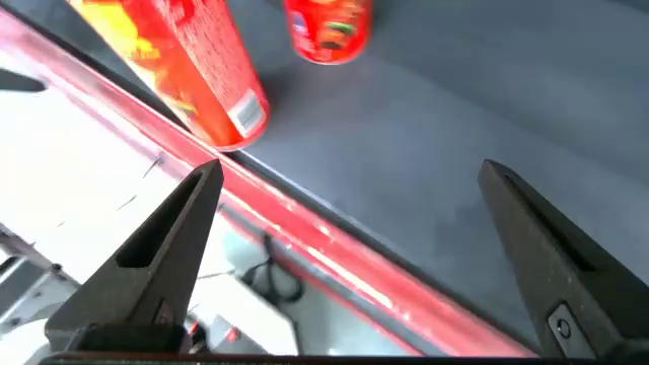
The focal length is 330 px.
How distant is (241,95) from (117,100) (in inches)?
6.67

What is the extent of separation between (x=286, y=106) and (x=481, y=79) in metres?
0.16

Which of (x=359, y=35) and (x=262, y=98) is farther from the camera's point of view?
(x=359, y=35)

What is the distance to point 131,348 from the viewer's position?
6.1cm

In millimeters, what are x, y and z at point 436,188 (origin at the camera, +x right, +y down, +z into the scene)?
(82, 3, 240)

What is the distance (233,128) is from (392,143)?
0.385 feet

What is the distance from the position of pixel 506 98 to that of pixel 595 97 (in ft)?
0.22

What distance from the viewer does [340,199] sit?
24.2 cm

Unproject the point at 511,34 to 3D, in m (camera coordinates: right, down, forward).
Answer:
(0.162, -0.127, 0.284)

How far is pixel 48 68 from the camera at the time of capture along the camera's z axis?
12.59 inches

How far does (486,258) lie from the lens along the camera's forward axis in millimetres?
220

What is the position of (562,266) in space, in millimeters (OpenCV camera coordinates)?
(56, 19, 78)

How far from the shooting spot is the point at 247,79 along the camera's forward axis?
0.640 ft

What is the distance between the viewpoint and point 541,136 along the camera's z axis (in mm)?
249

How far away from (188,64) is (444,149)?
7.21 inches

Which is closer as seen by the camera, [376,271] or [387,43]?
[376,271]

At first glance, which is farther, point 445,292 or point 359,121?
point 359,121

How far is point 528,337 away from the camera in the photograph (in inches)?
8.00

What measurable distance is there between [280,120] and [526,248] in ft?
0.69

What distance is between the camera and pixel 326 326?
1052 millimetres

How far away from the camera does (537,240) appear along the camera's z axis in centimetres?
8.7
